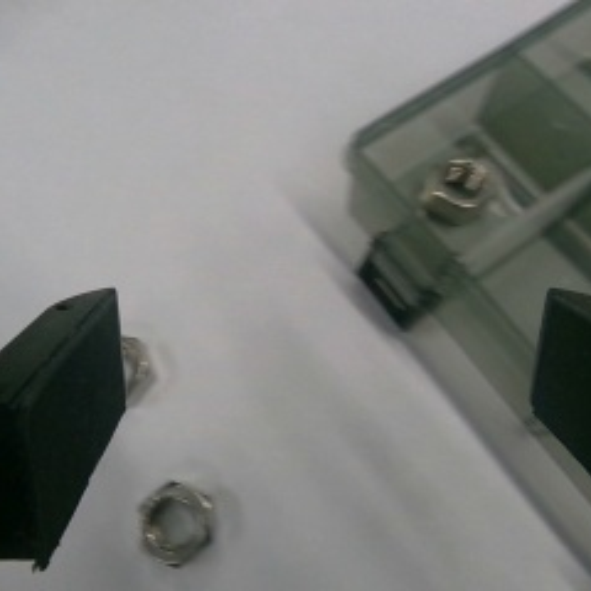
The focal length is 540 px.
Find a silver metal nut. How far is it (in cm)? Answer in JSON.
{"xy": [178, 506], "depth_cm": 16.1}
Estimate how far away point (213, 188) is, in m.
0.202
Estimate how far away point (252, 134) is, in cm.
21.0
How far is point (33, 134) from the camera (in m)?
0.214
